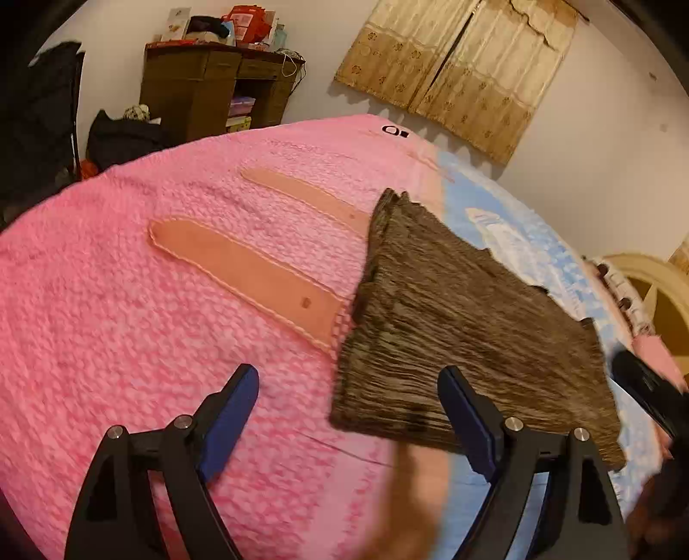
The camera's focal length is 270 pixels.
nearest to cam (the bed near (128, 344)|the brown cloth near (464, 335)): bed
closer one (the point at (556, 322), the point at (398, 272)): point at (398, 272)
the point at (276, 414) depth (cm): 10.1
the point at (206, 276)–the bed near (128, 344) distance (cm): 5.6
